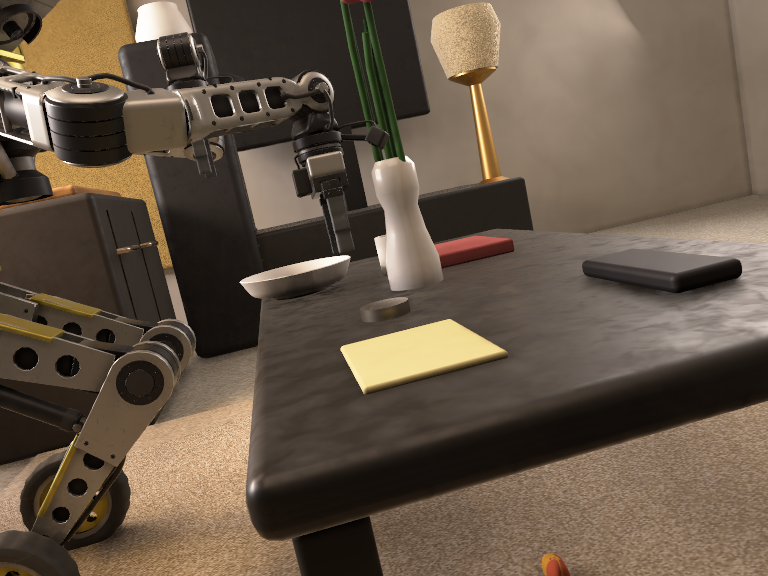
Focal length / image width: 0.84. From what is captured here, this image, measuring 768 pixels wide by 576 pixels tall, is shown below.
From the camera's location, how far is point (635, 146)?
4600mm

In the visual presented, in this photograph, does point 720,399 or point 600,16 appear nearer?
point 720,399

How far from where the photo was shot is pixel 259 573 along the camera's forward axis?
109.4 centimetres

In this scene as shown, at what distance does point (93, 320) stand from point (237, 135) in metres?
2.815

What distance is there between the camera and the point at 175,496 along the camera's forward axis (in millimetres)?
1493

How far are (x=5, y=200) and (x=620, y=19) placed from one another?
443.1 centimetres

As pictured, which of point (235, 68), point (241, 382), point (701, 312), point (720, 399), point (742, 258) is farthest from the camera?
point (235, 68)

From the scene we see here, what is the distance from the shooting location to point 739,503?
1001 millimetres

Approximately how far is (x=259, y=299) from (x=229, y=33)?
1739 millimetres

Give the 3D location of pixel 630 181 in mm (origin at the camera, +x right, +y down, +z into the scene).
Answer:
(1750, -756, 4622)

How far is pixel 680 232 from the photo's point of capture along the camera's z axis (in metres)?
3.788

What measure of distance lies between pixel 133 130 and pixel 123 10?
12.074 ft

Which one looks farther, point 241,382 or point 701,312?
point 241,382

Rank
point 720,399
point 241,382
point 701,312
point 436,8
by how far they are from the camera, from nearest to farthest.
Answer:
1. point 720,399
2. point 701,312
3. point 241,382
4. point 436,8

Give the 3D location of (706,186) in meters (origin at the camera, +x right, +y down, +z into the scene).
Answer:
(2.342, -0.737, 4.729)

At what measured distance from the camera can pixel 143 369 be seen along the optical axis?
3.306ft

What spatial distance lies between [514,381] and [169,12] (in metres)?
2.988

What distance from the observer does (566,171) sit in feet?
14.866

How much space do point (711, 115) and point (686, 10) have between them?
751 millimetres

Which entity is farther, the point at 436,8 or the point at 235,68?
the point at 436,8

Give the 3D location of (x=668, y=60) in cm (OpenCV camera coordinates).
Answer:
(199.8, -159.8, 457.3)

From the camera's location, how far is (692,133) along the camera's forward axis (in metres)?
4.665

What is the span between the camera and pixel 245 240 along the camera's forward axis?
2.992m
